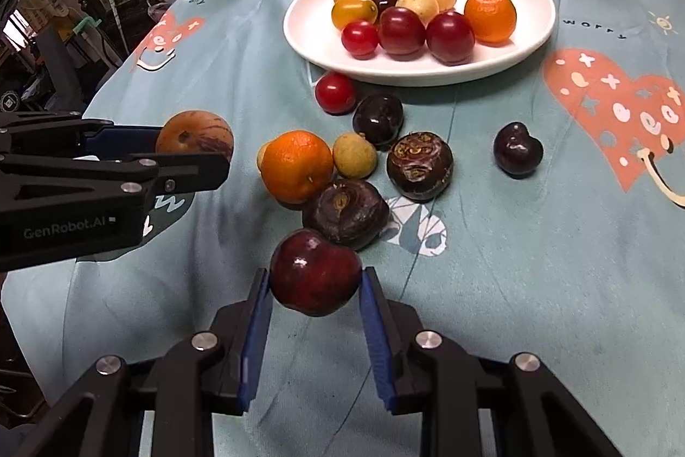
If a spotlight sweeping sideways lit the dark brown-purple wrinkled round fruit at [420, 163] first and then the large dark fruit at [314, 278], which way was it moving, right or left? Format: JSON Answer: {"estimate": "left"}
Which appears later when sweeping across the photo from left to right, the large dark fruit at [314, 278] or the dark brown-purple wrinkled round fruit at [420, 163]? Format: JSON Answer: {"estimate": "the dark brown-purple wrinkled round fruit"}
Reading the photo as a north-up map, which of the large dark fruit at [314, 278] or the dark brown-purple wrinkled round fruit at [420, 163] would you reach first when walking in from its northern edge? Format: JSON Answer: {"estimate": "the dark brown-purple wrinkled round fruit"}
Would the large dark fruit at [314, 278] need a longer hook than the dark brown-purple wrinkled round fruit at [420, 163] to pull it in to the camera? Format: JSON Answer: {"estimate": "no"}
